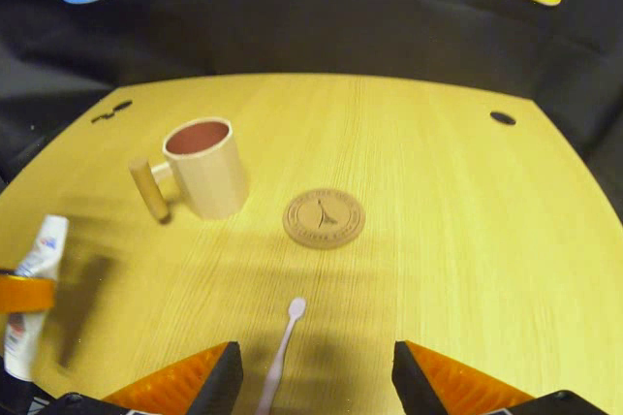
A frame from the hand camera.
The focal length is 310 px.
The round coaster: how wide? -> 9.0 centimetres
distance the toothbrush at [272, 380] and the beige cup at [205, 168] -> 23.2 centimetres
Check which of the round coaster and the toothbrush is farther from the camera. -> The round coaster
Report the point-to-point distance between the light wooden desktop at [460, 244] and the round coaster at [323, 217]. -> 15.4 centimetres
Depth estimate for the light wooden desktop, please. -> 30.0 centimetres
